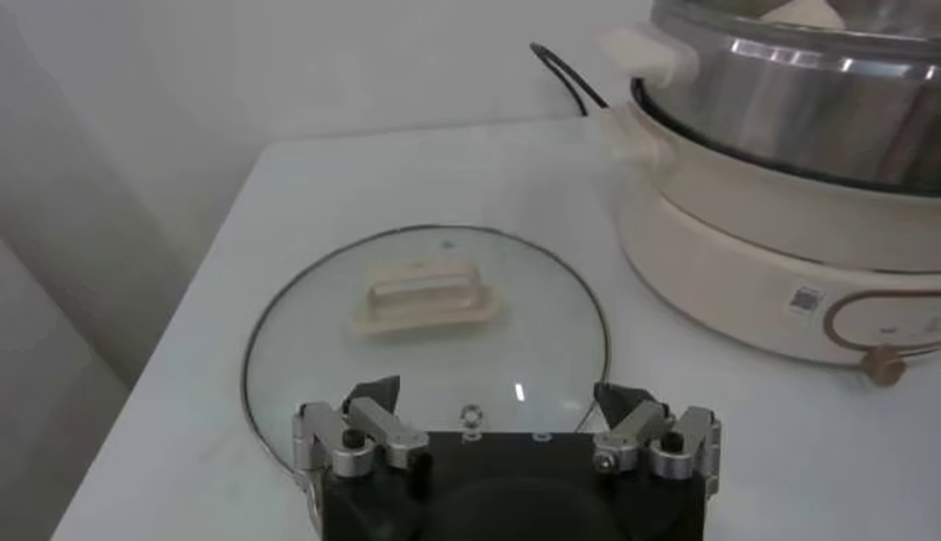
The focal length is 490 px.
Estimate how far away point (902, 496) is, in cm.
27.1
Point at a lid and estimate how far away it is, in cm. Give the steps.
Position in the image: (449, 306)
Opposite edges: (245, 357), (602, 316)
Size in pixels = √((602 − 245)² + (357 − 316)²) = 359 px
Real size ≈ 27.4 cm
Distance = focal length × real size / size in pixels = 490 × 27.4 / 359 = 37.4 cm
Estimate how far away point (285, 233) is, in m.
0.492
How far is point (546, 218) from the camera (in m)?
0.495
